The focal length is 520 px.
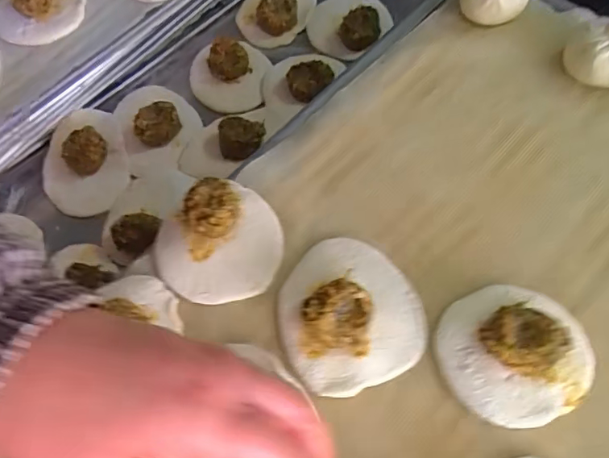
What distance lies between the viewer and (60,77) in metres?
0.48

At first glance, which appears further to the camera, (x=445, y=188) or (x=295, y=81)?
(x=295, y=81)

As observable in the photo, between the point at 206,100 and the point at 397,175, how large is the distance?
0.24 meters

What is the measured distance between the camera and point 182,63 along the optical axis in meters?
0.57

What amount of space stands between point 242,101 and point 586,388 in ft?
1.27

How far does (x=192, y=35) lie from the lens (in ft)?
1.90

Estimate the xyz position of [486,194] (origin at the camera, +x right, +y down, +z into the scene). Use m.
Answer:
(0.134, -0.025, 0.383)

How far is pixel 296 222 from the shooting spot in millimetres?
382

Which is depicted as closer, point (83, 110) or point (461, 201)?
point (461, 201)

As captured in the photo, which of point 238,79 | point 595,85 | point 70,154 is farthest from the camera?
point 238,79

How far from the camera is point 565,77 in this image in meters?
0.43

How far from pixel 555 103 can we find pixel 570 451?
0.856 ft

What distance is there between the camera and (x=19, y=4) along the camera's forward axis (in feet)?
1.61

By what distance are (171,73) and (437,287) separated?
1.240 ft

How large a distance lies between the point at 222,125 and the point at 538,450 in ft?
1.17

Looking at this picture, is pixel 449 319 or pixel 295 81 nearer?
pixel 449 319

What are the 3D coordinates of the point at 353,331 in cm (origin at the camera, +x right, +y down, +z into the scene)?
(3.0, 6.3, 31.9)

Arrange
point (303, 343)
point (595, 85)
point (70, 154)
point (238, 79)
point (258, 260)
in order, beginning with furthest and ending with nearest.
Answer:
point (238, 79) > point (70, 154) > point (595, 85) > point (258, 260) > point (303, 343)

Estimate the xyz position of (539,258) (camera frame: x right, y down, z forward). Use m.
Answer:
(0.162, 0.020, 0.358)

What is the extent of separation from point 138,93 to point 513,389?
1.447 feet

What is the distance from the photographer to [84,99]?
0.51 metres

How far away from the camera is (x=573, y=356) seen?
318mm

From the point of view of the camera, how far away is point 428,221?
1.223 feet
